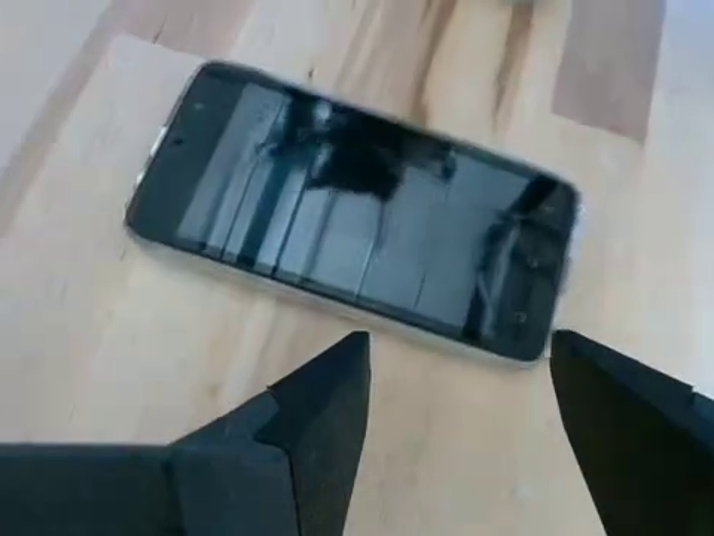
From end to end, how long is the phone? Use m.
0.158 m end to end.
